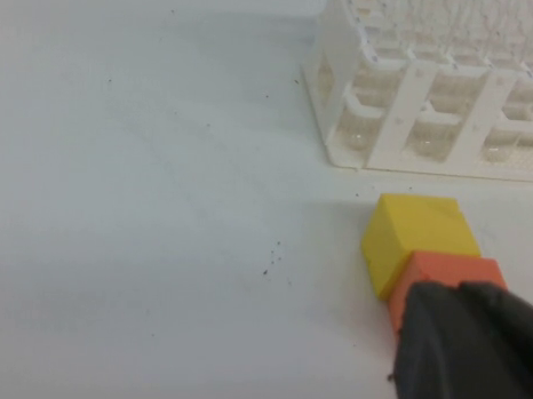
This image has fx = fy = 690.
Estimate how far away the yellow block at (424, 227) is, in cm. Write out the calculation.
Real size ≈ 4.9 cm
Edge pixels: (365, 255), (459, 212)
Apparent size = √((459 - 365)² + (255 - 212)²) = 103 px
Depth = focal length · real size / apparent size = 690 · 4.9 / 103 = 32.8 cm
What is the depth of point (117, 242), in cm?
33.5
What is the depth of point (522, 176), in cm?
42.0
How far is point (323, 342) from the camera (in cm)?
30.4
